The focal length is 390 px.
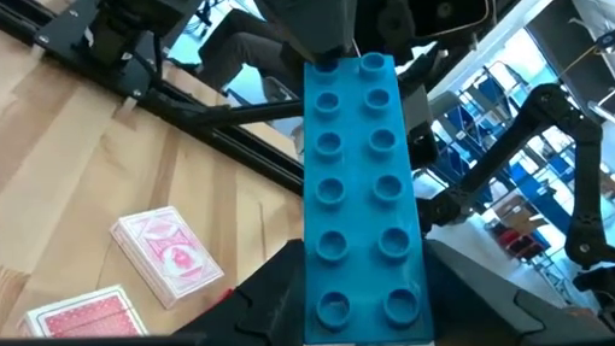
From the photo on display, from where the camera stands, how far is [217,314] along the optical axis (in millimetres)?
65

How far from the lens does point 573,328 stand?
2.25 inches

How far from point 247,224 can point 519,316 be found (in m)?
0.464

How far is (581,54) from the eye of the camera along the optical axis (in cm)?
454.2

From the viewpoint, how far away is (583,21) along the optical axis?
445.8cm

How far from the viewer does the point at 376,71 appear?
0.436 feet

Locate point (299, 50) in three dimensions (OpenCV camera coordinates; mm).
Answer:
(-2, -44, 141)

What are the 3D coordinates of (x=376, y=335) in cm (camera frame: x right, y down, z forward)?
(1.7, 3.9, 9.2)

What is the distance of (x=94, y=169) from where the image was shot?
1.331 ft

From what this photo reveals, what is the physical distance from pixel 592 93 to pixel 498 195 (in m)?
1.764

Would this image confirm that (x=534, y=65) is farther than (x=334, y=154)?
Yes

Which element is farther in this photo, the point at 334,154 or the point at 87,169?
the point at 87,169

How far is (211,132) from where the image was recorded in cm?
57.8

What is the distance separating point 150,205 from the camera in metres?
0.421

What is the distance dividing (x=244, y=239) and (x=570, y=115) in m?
0.552

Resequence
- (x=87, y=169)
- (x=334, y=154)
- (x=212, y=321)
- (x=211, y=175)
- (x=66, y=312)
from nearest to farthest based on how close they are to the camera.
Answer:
(x=212, y=321)
(x=334, y=154)
(x=66, y=312)
(x=87, y=169)
(x=211, y=175)

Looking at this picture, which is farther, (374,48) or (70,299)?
(70,299)

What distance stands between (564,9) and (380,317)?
562.6cm

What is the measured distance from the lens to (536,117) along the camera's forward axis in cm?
64.6

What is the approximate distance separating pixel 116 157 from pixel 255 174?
0.218m

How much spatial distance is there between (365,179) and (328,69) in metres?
0.045

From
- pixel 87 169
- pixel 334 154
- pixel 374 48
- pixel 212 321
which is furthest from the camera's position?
pixel 87 169

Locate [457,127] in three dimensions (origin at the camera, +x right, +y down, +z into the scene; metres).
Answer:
(1.666, -0.507, 4.248)
